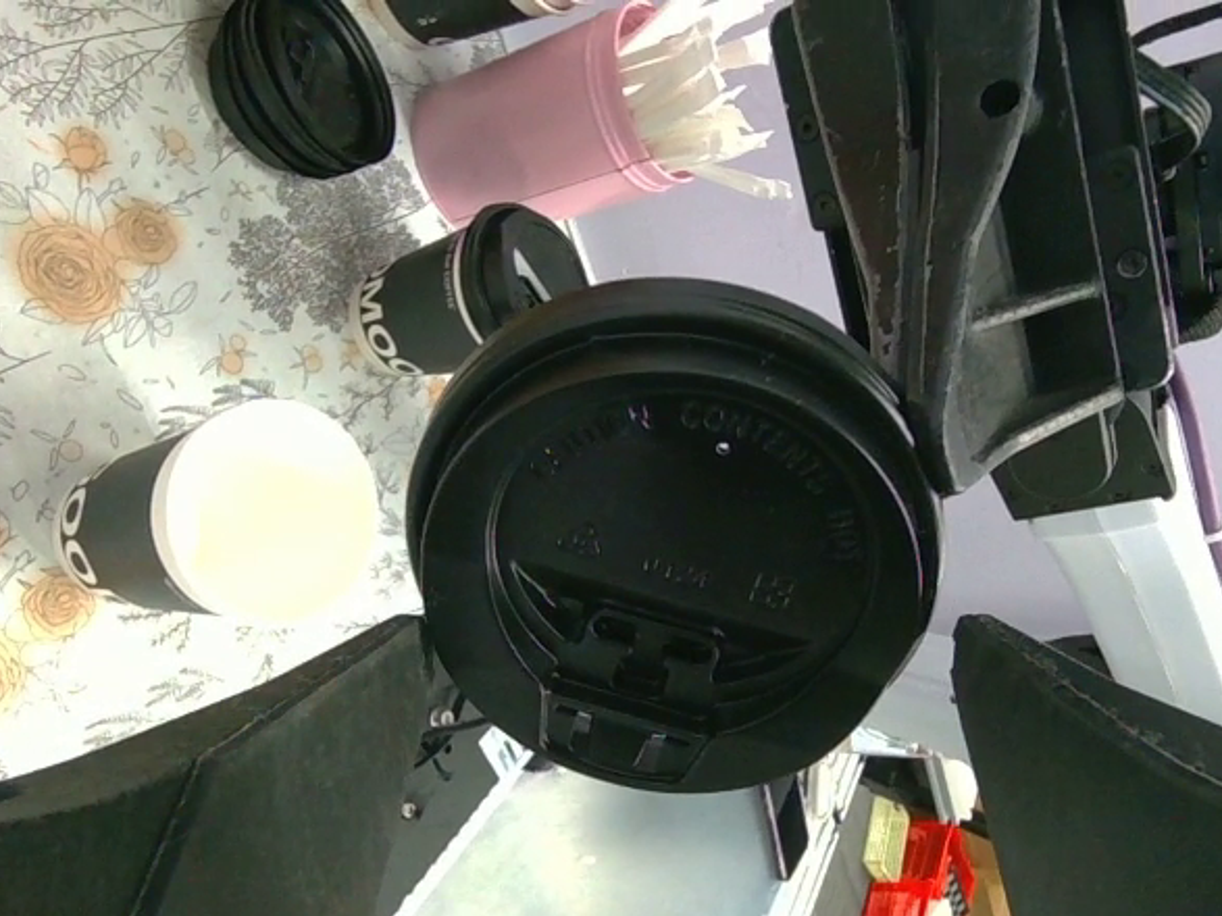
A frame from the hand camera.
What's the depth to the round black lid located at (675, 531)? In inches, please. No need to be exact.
5 inches.
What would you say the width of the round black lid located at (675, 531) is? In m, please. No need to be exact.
0.08 metres.
